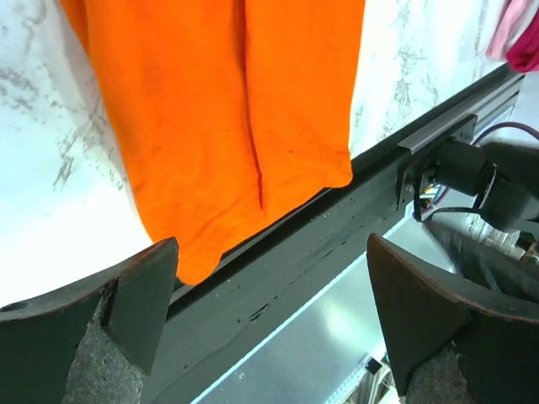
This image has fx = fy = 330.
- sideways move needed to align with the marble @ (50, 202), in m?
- 0.106m to the left or so.
